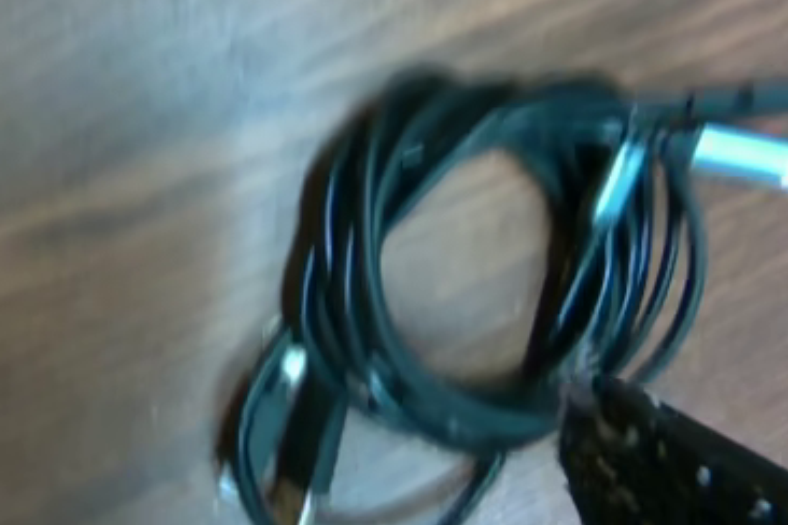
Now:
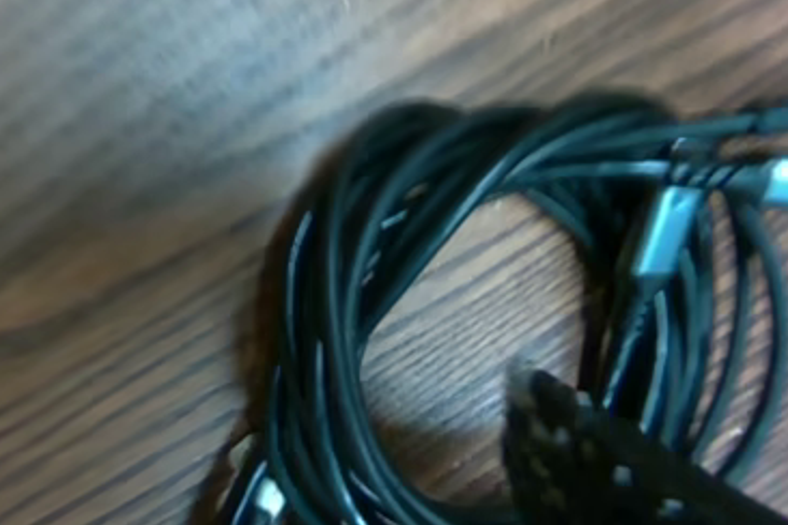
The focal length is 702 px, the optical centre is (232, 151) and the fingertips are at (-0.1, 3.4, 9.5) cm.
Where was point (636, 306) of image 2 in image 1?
[590, 243]
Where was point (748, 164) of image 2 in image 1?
[682, 130]
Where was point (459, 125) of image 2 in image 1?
[464, 89]
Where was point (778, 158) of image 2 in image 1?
[703, 124]
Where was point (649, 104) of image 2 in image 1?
[612, 85]
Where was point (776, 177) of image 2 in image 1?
[701, 142]
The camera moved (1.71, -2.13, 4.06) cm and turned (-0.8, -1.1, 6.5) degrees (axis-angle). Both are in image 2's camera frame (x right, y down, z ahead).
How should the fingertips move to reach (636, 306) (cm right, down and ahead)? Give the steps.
Same point in image 1: (590, 243)
Lens distortion: small
Without the rotation = (590, 243) rotated by (0.8, 1.1, -6.5) degrees = (614, 192)
Disparity in y = 192 - 306 = -114 px
Pixels from centre = 192 - 151 = 41 px
Depth = (focal length × move down - pixels from centre × move ahead) / disparity = (702 × (-2.13) - 41 × 4.06) / (-114) = (-1495.26 - 166.46) / (-114) = -1661.72 / (-114) = 14.6 cm
Right of the camera = (x - centre x) × depth / focal length = (636 - 232) × 14.6 / 702 = 8.4 cm
Down from the camera = (y - centre y) × depth / focal length = (306 - 151) × 14.6 / 702 = 3.2 cm
From the fingertips = (right, down, depth) - fingertips = (8.4, 3.2, 14.6) - (-0.1, 3.4, 9.5) = (8.5, -0.2, 5.1) cm
If I closed now, would that point be between the fingertips? no
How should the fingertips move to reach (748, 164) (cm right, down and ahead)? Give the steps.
Same point in image 1: (682, 130)
Lens distortion: small
Without the rotation = (682, 130) rotated by (0.8, 1.1, -6.5) degrees = (696, 68)
Disparity in y = 68 - 164 = -96 px
Pixels from centre = 68 - 151 = -83 px
Depth = (focal length × move down - pixels from centre × move ahead) / disparity = (702 × (-2.13) - (-83) × 4.06) / (-96) = (-1495.26 - (-336.98)) / (-96) = -1158.28 / (-96) = 12.1 cm
Right of the camera = (x - centre x) × depth / focal length = (748 - 232) × 12.1 / 702 = 8.9 cm
Down from the camera = (y - centre y) × depth / focal length = (164 - 151) × 12.1 / 702 = 0.2 cm
From the fingertips = (right, down, depth) - fingertips = (8.9, 0.2, 12.1) - (-0.1, 3.4, 9.5) = (9.0, -3.2, 2.6) cm
If I closed now, would that point be between the fingertips? no
